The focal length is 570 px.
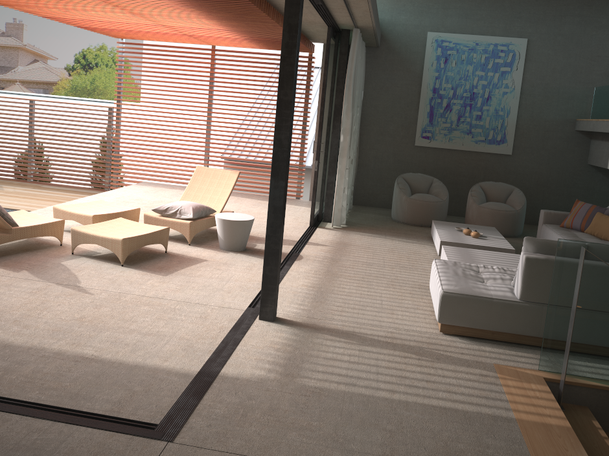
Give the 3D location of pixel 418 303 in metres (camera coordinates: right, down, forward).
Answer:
(1.08, 0.71, 5.47)

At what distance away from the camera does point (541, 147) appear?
1016 cm

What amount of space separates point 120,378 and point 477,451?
2125mm

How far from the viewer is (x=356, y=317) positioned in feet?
16.2

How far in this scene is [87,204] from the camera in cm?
733

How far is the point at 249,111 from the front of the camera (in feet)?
35.7

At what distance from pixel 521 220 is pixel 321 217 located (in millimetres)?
3167

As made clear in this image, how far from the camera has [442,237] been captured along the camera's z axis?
7398 millimetres

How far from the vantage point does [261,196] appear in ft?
35.9

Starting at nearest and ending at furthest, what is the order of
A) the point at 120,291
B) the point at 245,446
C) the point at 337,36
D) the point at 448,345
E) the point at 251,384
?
1. the point at 245,446
2. the point at 251,384
3. the point at 448,345
4. the point at 120,291
5. the point at 337,36

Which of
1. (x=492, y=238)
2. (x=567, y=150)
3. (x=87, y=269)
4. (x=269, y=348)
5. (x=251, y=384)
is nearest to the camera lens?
(x=251, y=384)

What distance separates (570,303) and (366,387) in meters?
1.61

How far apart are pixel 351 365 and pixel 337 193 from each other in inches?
186

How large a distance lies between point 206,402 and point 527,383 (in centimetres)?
219

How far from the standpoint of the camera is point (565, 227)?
7.97 metres

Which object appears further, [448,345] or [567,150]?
[567,150]

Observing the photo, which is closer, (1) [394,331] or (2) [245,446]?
(2) [245,446]

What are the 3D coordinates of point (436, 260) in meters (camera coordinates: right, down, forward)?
(1.27, 0.31, 5.53)

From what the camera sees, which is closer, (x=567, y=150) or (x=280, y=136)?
(x=280, y=136)

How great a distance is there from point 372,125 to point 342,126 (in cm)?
239

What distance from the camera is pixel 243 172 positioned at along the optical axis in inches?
439

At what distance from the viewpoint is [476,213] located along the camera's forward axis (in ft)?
30.0

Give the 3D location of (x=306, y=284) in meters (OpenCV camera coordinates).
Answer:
(0.02, 0.56, 5.73)
